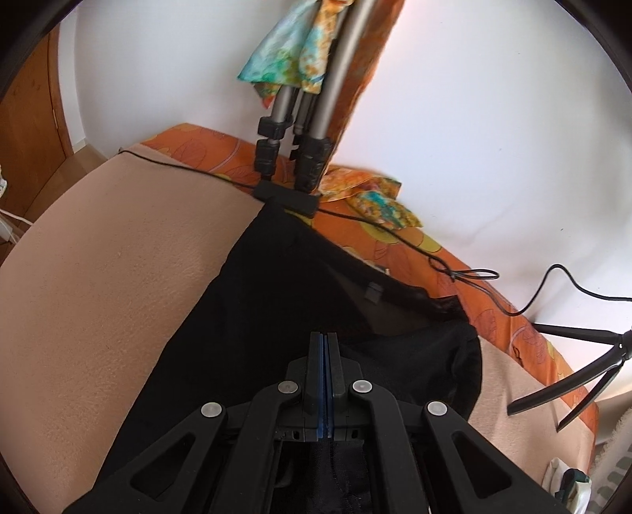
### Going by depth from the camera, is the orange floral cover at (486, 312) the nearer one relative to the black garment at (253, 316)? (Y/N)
N

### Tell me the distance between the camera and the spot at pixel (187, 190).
22.9 centimeters

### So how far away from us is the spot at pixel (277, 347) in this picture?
15.2 centimeters

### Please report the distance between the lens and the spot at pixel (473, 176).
19.5 centimeters

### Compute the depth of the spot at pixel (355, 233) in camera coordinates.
24.4 centimeters

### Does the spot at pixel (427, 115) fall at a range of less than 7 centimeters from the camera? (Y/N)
N

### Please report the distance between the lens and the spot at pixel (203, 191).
23.1 centimeters

